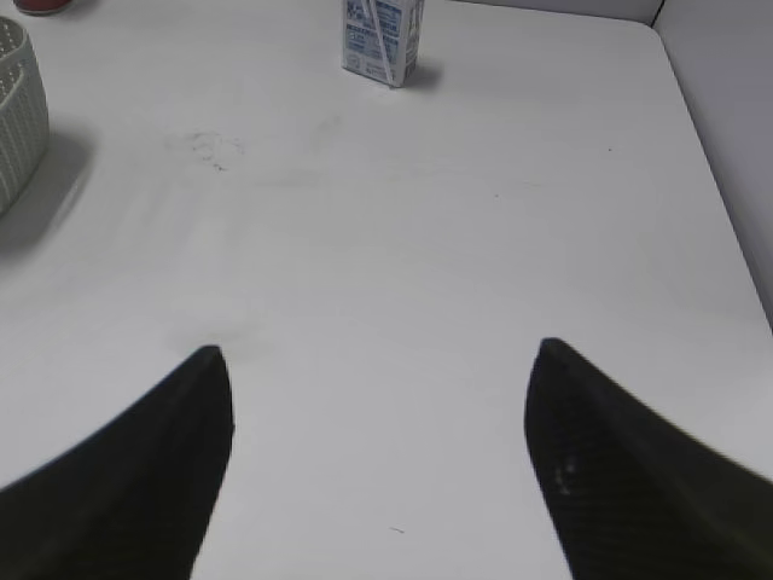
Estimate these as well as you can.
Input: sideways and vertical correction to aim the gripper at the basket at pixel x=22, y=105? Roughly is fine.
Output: Left 240 mm, up 6 mm.
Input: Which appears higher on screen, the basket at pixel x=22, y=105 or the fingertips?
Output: The basket at pixel x=22, y=105.
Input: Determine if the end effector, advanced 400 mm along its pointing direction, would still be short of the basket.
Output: No.
